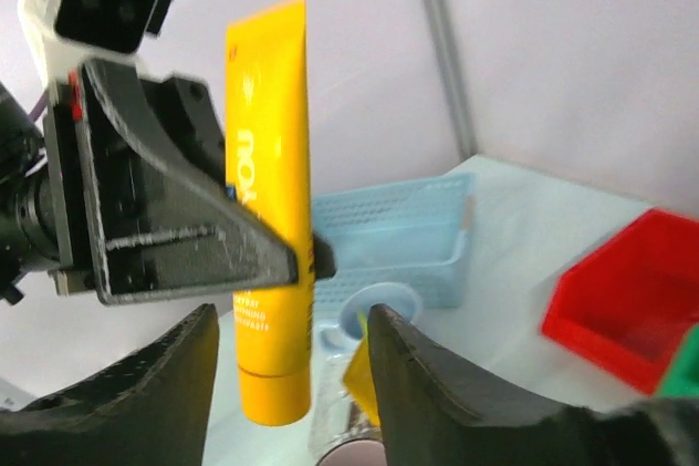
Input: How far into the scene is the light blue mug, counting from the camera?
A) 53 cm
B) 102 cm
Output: A) 53 cm
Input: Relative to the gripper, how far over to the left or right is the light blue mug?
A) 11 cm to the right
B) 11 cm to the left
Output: A) 11 cm to the right
